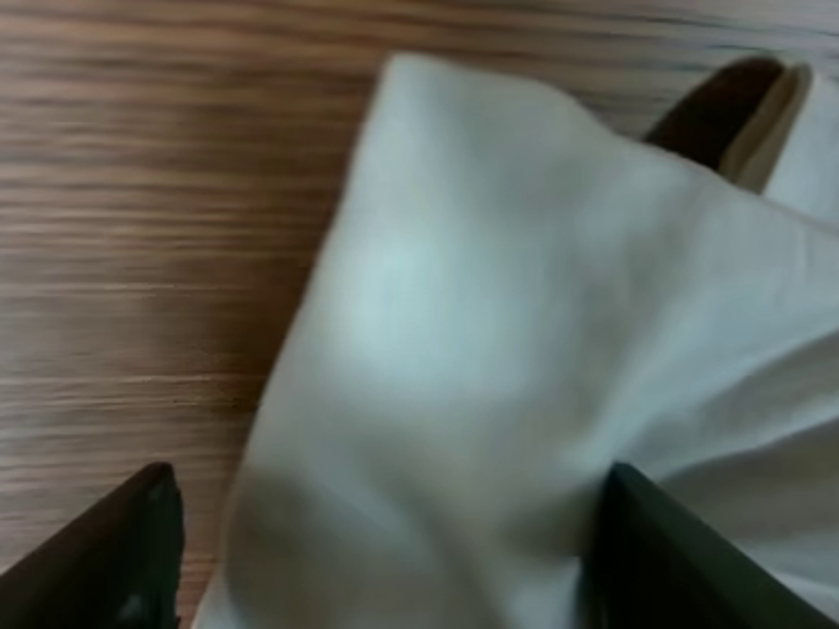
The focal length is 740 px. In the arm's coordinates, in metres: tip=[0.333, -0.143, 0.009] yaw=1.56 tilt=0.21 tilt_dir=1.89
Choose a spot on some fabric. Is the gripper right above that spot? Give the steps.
Fabric: at (767, 326)
Spot straight below the gripper: (383, 488)
Offset right in the picture ≈ 0.059 m
Offset up in the picture ≈ 0.015 m
Picture right, in the arm's axes = (cos(yaw), sin(yaw)) = (cos(1.56), sin(1.56)) = (0.011, 1.000)
Picture up, in the arm's axes = (-sin(yaw), cos(yaw)) = (-1.000, 0.011)
Move = offset right × picture right + offset up × picture up = 0.059 × (0.011, 1.000) + 0.015 × (-1.000, 0.011) = (-0.014, 0.059) m
Goal = tip + move = (0.333, -0.143) + (-0.014, 0.059) = (0.319, -0.084) m
Length of the move = √((-0.014)² + 0.059²) = 0.061 m
Lined up (within 0.02 m)? 0.061 ≥ 0.02, so no
